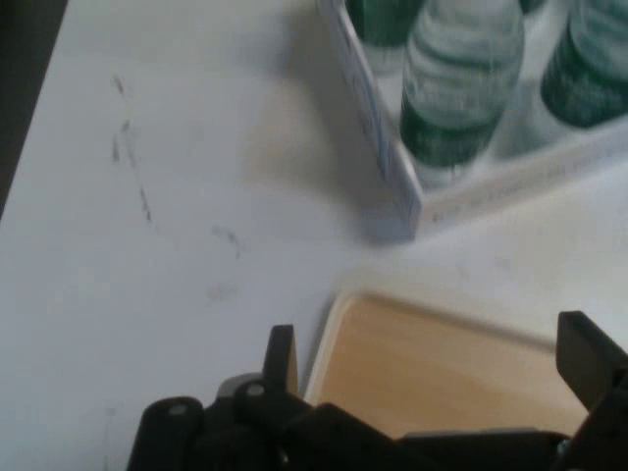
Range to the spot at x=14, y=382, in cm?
40.3 cm from the camera.
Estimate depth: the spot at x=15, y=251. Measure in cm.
I'd estimate 42.9 cm.
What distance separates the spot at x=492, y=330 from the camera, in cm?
Depth: 38.7 cm.
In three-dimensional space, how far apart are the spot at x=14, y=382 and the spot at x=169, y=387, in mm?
Straight line: 106 mm.
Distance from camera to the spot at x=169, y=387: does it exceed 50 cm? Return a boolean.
false
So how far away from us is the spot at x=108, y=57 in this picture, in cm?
Looks like 46.8 cm.
